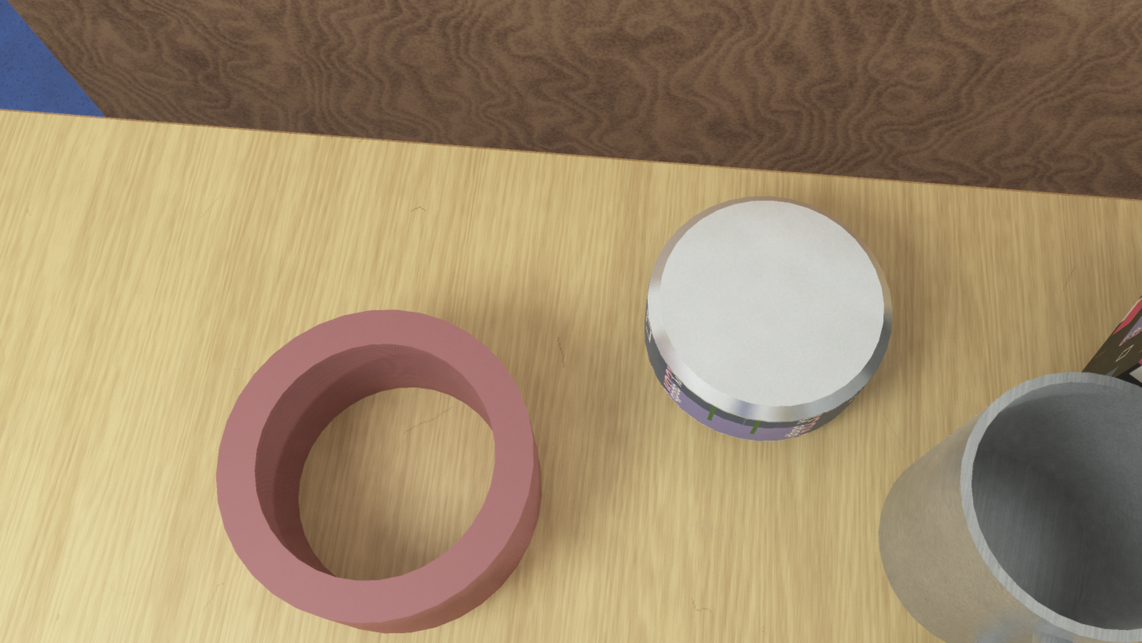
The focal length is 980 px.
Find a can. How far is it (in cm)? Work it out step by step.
Location: (766, 317)
Edges: (647, 301), (889, 336)
Span in pixels = √((889 − 647)² + (336 − 301)²) = 245 px
True span ≈ 8.3 cm
Distance from the camera = focal length × true span / span in pixels = 980 × 8.3 / 245 = 33.2 cm
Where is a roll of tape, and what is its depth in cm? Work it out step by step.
Location: (298, 417)
Edges: (336, 622), (429, 316)
Span in pixels = √((429 − 336)² + (622 − 316)²) = 320 px
True span ≈ 10.0 cm
Distance from the camera = focal length × true span / span in pixels = 980 × 10.0 / 320 = 30.6 cm
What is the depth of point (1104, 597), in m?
0.312
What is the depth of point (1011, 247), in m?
0.381
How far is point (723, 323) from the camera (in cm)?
33.6
